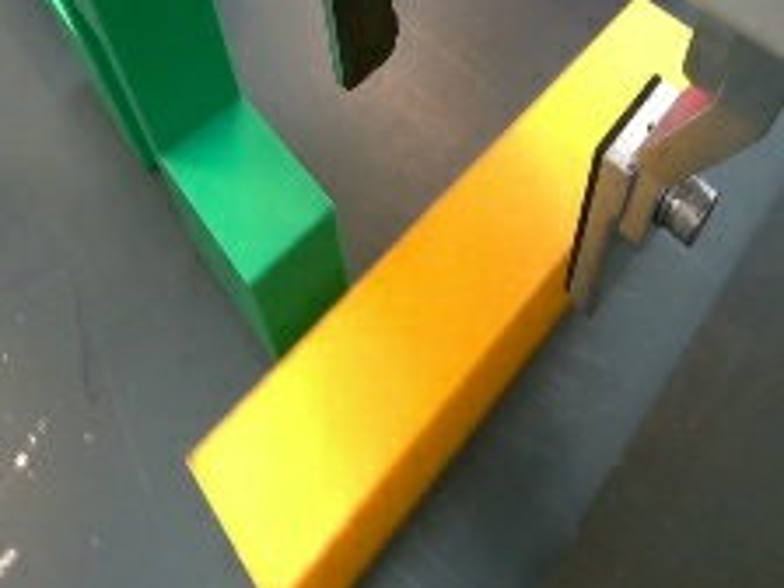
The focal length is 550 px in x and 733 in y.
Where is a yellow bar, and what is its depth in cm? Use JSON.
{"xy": [320, 467], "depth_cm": 13.4}
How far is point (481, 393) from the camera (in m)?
0.160
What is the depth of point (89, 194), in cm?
22.1
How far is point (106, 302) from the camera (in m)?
0.198
